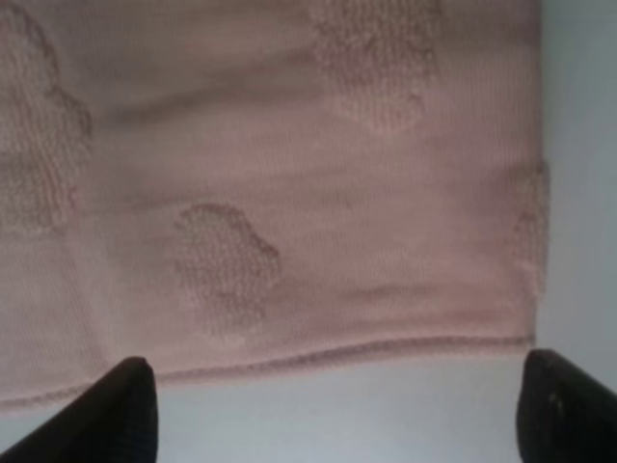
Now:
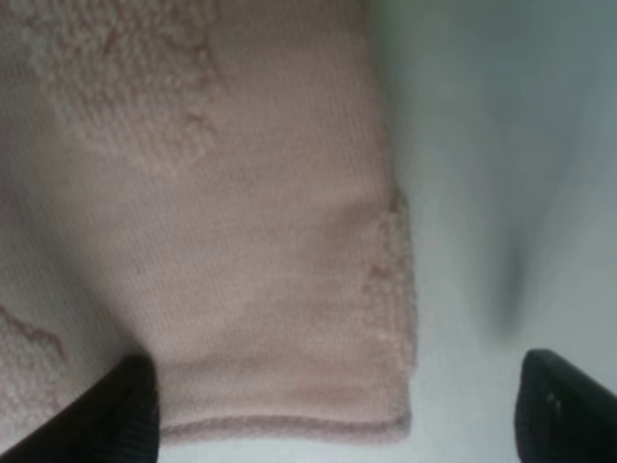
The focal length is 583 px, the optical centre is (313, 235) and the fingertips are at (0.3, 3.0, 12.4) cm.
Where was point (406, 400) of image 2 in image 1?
[534, 321]
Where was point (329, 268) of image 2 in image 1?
[490, 214]
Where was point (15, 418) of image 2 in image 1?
[235, 315]
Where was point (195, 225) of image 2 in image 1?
[394, 176]
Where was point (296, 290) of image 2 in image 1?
[462, 231]
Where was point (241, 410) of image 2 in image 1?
[403, 331]
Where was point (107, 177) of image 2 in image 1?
[344, 135]
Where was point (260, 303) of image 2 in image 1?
[430, 242]
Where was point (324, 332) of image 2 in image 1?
[481, 264]
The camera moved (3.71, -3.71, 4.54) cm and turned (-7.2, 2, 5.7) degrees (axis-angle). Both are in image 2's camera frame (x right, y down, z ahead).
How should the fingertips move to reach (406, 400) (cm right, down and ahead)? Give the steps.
Same point in image 1: (534, 321)
Lens distortion: small
Corrected for the turn = (534, 321) rotated by (7.2, -2, -5.7) degrees = (513, 226)
Parallax in y = 226 − 400 = -174 px
Pixels from centre = 226 − 235 = -9 px
Depth = (focal length × move down − pixels from centre × move ahead) / parallax = (583 × (-3.71) − (-9) × 4.54) / (-174) = (-2162.93 − (-40.86)) / (-174) = -2122.07 / (-174) = 12.2 cm
Right of the camera = (x − centre x) × depth / focal length = (406 − 313) × 12.2 / 583 = 1.9 cm
Down from the camera = (y − centre y) × depth / focal length = (400 − 235) × 12.2 / 583 = 3.5 cm
From the fingertips = (right, down, depth) − fingertips = (1.9, 3.5, 12.2) − (0.3, 3.0, 12.4) = (1.6, 0.5, -0.2) cm
Is that point where the fingertips would close? yes
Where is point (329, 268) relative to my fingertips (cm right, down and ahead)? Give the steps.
Same point in image 1: (490, 214)
Lens distortion: small
Corrected for the turn = (490, 214) rotated by (7.2, -2, -5.7) degrees = (464, 124)
Parallax in y = 124 − 268 = -144 px
Pixels from centre = 124 − 235 = -111 px
Depth = (focal length × move down − pixels from centre × move ahead) / parallax = (583 × (-3.71) − (-111) × 4.54) / (-144) = (-2162.93 − (-503.94)) / (-144) = -1658.99 / (-144) = 11.5 cm
Right of the camera = (x − centre x) × depth / focal length = (329 − 313) × 11.5 / 583 = 0.3 cm
Down from the camera = (y − centre y) × depth / focal length = (268 − 235) × 11.5 / 583 = 0.7 cm
From the fingertips = (right, down, depth) − fingertips = (0.3, 0.7, 11.5) − (0.3, 3.0, 12.4) = (0.0, -2.3, -0.9) cm
Is that point where the fingertips would close? no
